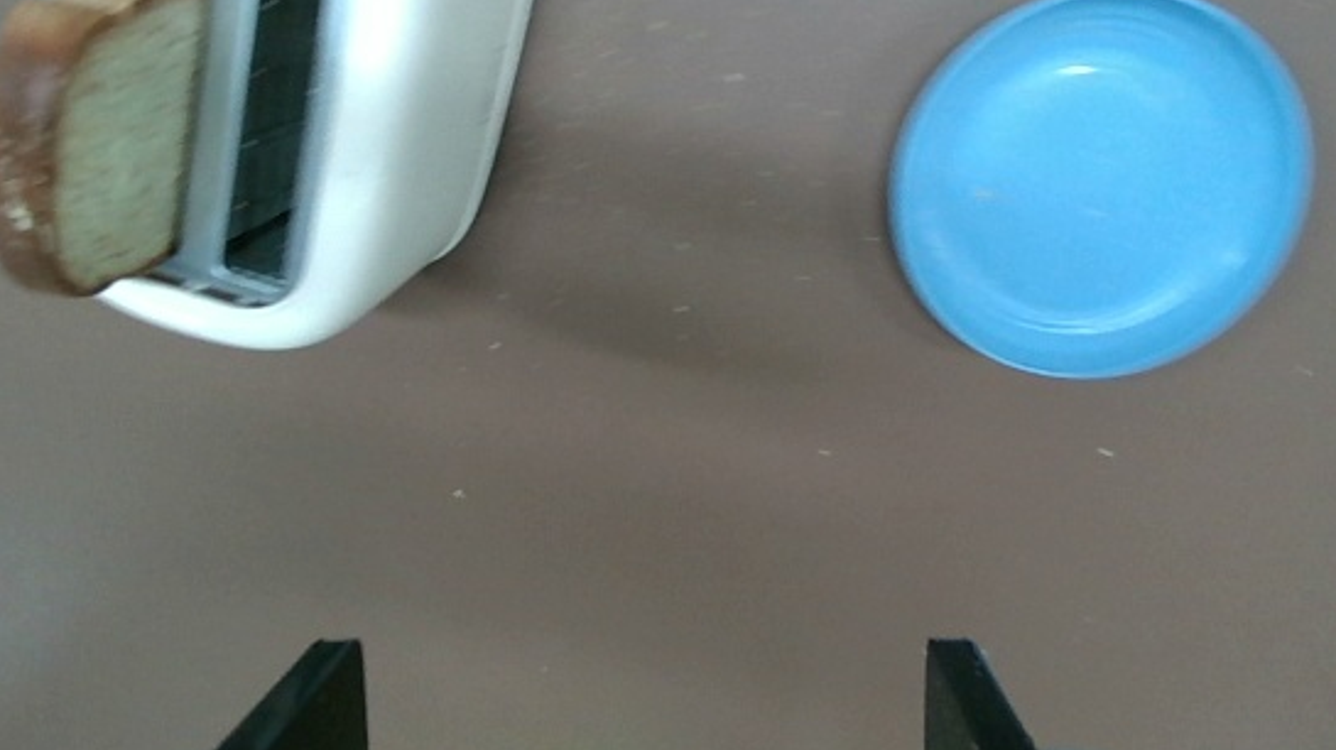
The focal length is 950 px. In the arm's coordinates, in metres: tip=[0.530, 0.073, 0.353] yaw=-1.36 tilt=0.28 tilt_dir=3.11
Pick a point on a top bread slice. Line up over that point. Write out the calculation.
Top bread slice: at (94, 74)
Going straight down, the gripper lands at: (733, 178)
Error right in the image ≈ -0.181 m
Error up in the image ≈ 0.084 m
Image right, in the arm's axes = (cos(yaw), sin(yaw)) = (cos(-1.36), sin(-1.36)) = (0.209, -0.978)
Image up, in the arm's axes = (-sin(yaw), cos(yaw)) = (0.978, 0.209)
Move = error right × image right + error up × image up = -0.181 × (0.209, -0.978) + 0.084 × (0.978, 0.209) = (0.044, 0.195) m
Target = tip + move = (0.530, 0.073) + (0.044, 0.195) = (0.574, 0.268) m
Length of the move = √(0.044² + 0.195²) = 0.200 m
Lined up before the move (within 0.02 m)? 0.200 ≥ 0.02, so no
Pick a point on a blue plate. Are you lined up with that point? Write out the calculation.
Blue plate: at (1101, 165)
Going straight down, the gripper lands at: (733, 178)
Error right in the image ≈ 0.188 m
Error up in the image ≈ 0.007 m
Image right, in the arm's axes = (cos(yaw), sin(yaw)) = (cos(-1.36), sin(-1.36)) = (0.209, -0.978)
Image up, in the arm's axes = (-sin(yaw), cos(yaw)) = (0.978, 0.209)
Move = error right × image right + error up × image up = 0.188 × (0.209, -0.978) + 0.007 × (0.978, 0.209) = (0.046, -0.182) m
Target = tip + move = (0.530, 0.073) + (0.046, -0.182) = (0.576, -0.109) m
Length of the move = √(0.046² + (-0.182)²) = 0.188 m
Lined up (within 0.02 m)? 0.188 ≥ 0.02, so no
